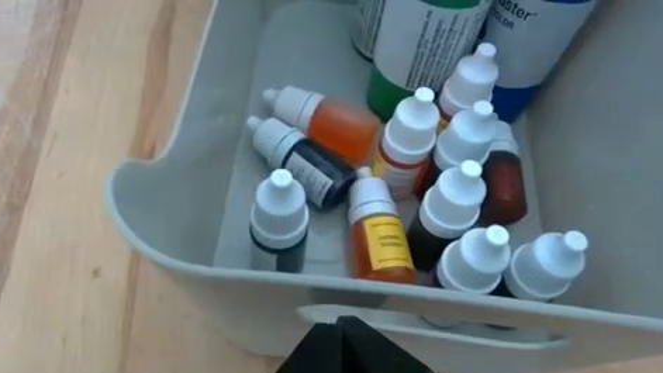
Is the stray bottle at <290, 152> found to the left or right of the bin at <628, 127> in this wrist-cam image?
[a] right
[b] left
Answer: b
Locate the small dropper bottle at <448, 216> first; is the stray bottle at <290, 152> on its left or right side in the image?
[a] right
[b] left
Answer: b
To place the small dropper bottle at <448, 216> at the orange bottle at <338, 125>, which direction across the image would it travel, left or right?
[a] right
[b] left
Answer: b
